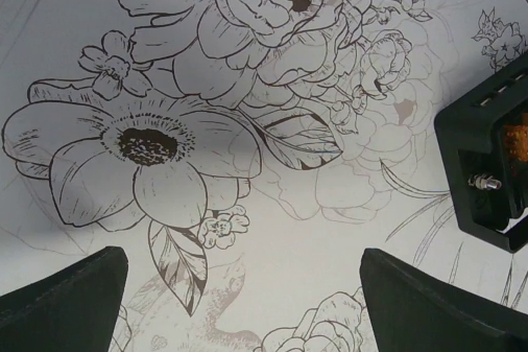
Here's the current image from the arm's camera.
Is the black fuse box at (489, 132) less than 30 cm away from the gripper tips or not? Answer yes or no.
yes
